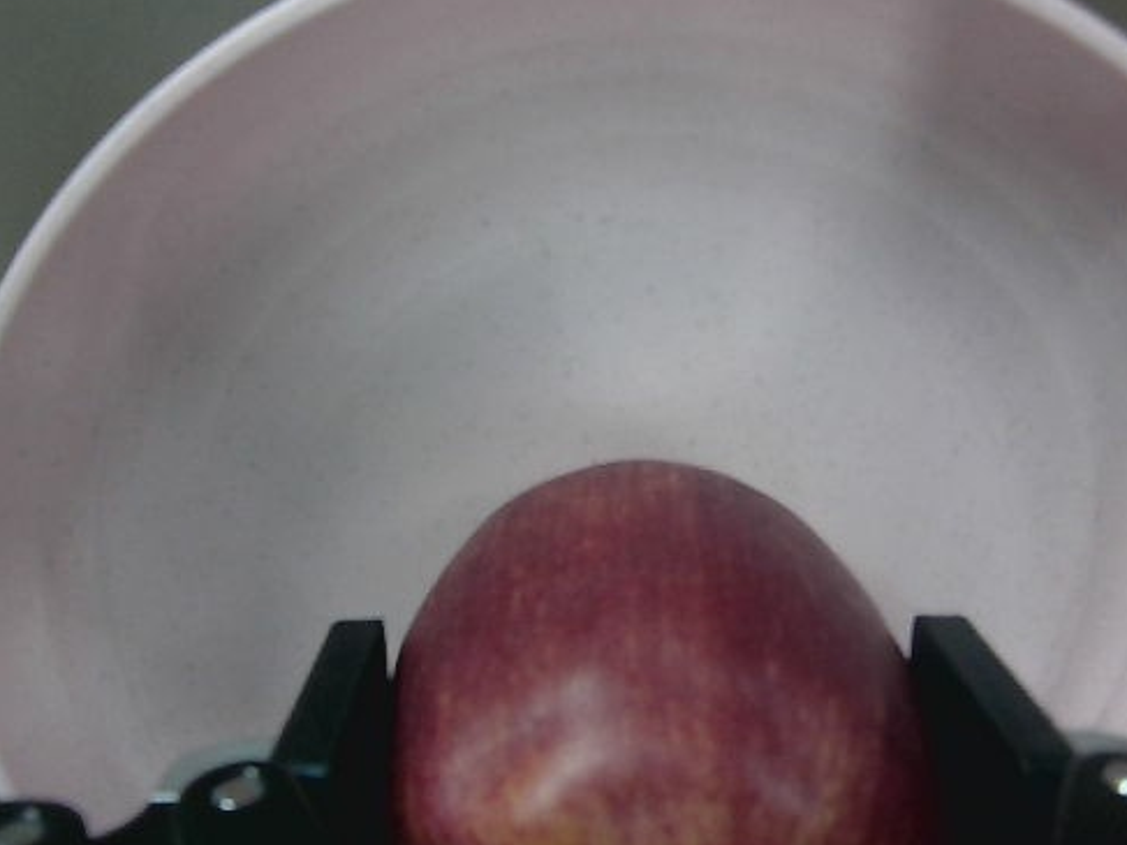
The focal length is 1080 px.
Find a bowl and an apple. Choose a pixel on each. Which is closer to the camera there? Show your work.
Bowl: pixel (785, 197), depth ≈ 14.7 cm
Apple: pixel (660, 753), depth ≈ 10.5 cm
Comparison: 10.5 < 14.7
Closer: apple
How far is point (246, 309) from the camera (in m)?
0.15
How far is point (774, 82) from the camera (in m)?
0.14
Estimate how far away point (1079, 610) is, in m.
0.17
